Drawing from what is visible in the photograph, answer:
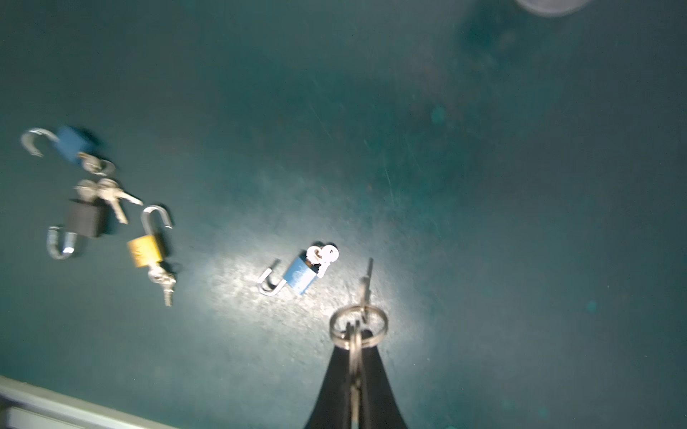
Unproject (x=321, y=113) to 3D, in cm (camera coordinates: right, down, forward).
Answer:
(-3.0, -7.8, 21.5)

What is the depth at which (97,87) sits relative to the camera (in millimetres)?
223

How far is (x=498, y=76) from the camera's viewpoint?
206 millimetres

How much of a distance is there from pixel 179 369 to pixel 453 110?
0.348m

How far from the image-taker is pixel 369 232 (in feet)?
0.723

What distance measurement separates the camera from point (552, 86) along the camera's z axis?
0.672 ft

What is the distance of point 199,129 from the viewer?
22.1 centimetres

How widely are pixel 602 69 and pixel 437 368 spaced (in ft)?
0.926

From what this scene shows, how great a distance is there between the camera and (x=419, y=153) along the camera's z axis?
0.700ft

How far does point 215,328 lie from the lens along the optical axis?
0.767 ft

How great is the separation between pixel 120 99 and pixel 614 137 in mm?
439

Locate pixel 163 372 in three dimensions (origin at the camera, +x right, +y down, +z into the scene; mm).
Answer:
(-192, 154, 240)

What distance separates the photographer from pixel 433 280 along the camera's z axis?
0.723ft

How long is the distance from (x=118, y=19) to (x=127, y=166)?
12.3 centimetres

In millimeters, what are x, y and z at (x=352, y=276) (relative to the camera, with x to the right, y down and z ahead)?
(-3, 61, 224)

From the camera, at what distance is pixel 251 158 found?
0.221 meters

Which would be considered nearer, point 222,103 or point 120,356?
point 222,103

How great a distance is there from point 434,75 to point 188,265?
279mm

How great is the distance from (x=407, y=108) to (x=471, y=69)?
0.201ft

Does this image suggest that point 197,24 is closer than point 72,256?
Yes
